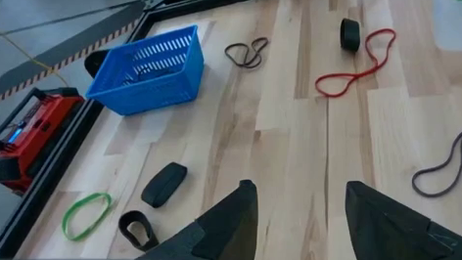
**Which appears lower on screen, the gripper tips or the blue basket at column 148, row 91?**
the gripper tips

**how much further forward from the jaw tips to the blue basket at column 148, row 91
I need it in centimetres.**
32 cm

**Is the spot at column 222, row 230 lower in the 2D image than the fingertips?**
yes

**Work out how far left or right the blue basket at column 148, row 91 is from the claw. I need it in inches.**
7 in to the left

